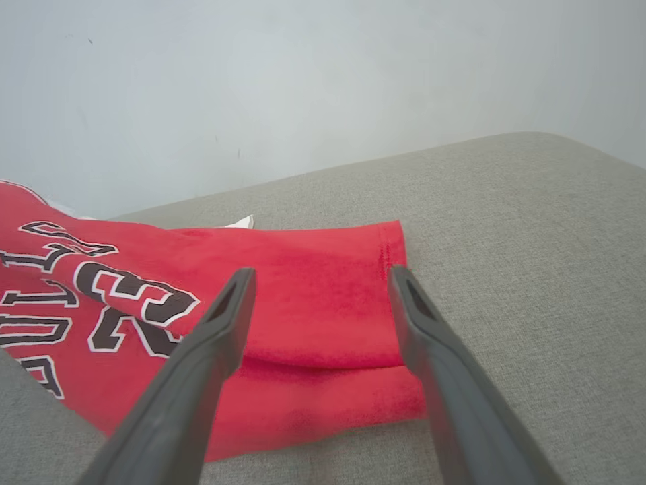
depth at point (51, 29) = 56.5cm
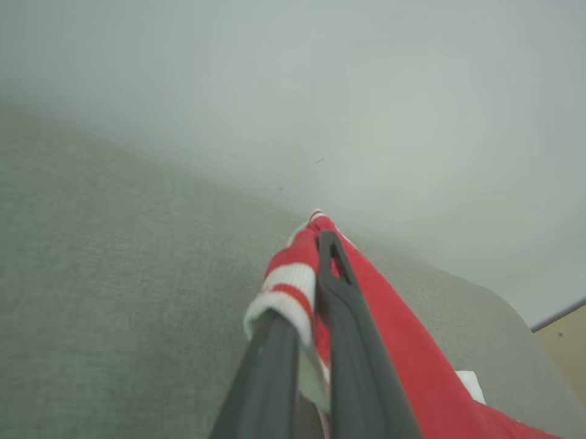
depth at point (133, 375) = 12.5cm
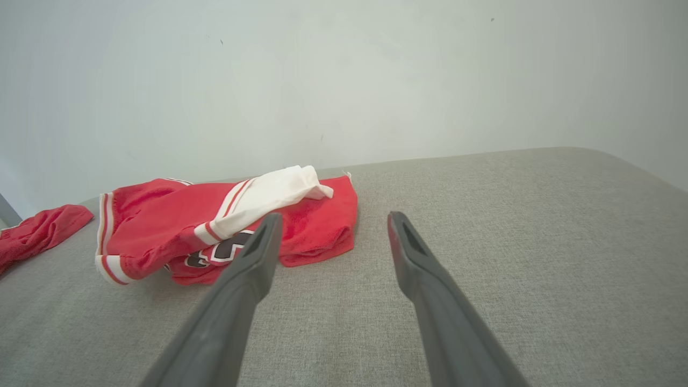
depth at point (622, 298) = 17.8cm
